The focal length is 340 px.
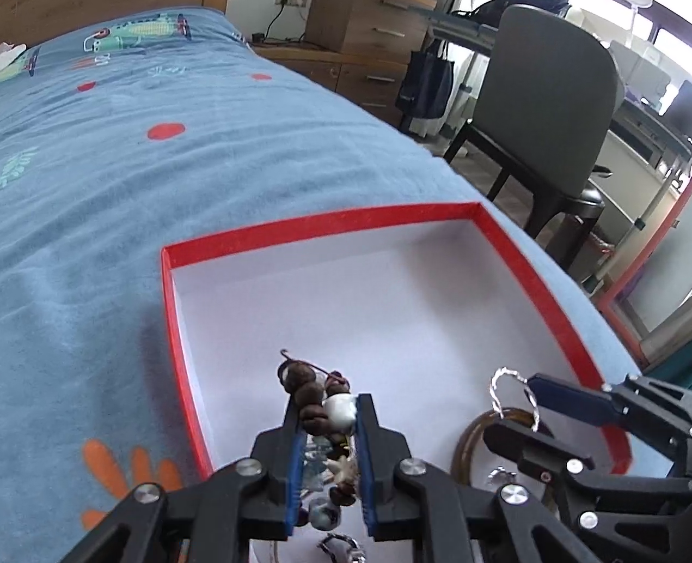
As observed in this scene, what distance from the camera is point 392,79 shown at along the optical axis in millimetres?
1507

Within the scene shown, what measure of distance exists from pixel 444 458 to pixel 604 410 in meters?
0.090

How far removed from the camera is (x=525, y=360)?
19.1 centimetres

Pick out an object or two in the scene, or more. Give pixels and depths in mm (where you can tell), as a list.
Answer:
- brown-and-white beaded bracelet (319, 407)
- twisted silver hoop (513, 390)
- grey chair (547, 112): 660 mm

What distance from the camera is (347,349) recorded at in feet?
0.560

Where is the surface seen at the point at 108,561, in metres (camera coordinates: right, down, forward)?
(-0.050, 0.057, 0.037)

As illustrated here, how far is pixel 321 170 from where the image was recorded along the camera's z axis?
0.281 meters

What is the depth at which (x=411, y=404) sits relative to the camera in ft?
0.520

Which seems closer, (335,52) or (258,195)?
(258,195)

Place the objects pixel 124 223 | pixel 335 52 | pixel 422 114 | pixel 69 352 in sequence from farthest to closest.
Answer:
pixel 422 114 → pixel 335 52 → pixel 124 223 → pixel 69 352

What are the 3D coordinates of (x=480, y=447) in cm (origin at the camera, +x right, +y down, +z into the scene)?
(7.1, 8.4, 14.8)

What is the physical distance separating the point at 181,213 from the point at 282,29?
173.9 centimetres

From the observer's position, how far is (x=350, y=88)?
144.5cm

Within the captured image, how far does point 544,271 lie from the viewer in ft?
0.903

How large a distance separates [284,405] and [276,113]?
0.360m

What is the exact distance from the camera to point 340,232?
0.615 feet

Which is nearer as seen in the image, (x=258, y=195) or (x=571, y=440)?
(x=571, y=440)

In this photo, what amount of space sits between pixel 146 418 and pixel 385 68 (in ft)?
5.791
